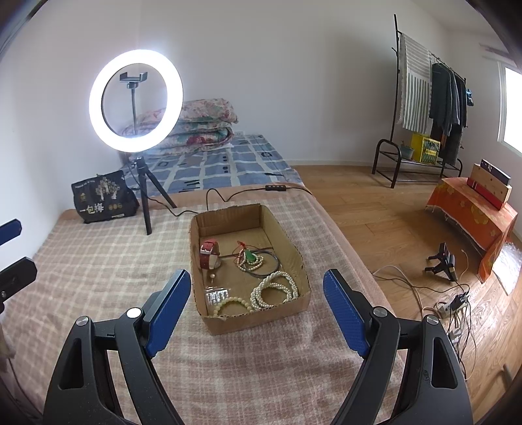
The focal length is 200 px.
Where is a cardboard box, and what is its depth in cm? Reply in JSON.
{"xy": [253, 225], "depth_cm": 47.5}
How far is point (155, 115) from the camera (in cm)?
96.2
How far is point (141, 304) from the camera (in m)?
0.296
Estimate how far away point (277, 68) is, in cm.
128.8
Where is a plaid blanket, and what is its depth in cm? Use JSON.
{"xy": [290, 369], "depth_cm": 21.3}
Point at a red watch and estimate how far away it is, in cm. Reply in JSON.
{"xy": [209, 251], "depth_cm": 33.9}
